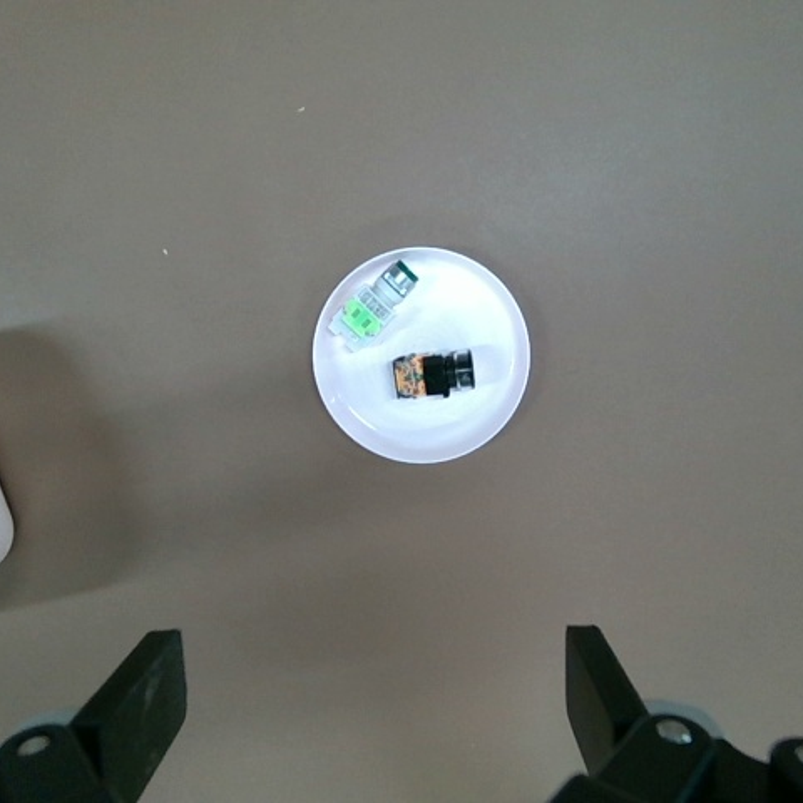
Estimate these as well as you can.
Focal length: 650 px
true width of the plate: 18.4 centimetres
